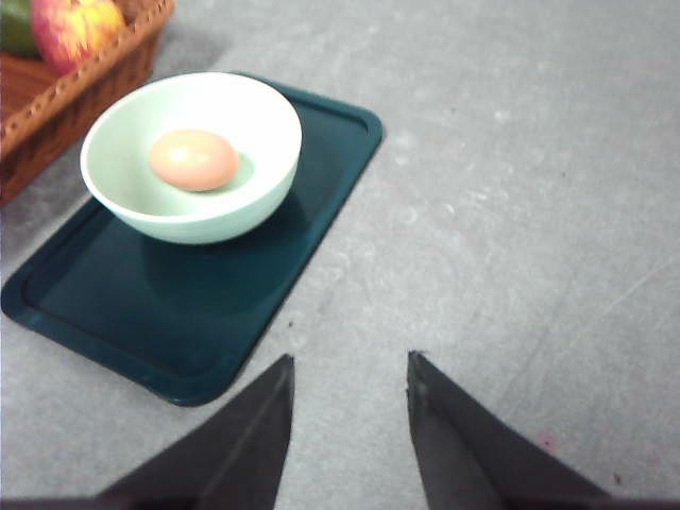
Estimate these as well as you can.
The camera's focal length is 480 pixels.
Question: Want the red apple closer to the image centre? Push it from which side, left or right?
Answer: left

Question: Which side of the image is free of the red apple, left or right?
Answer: right

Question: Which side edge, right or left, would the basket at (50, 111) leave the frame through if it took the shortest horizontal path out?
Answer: left

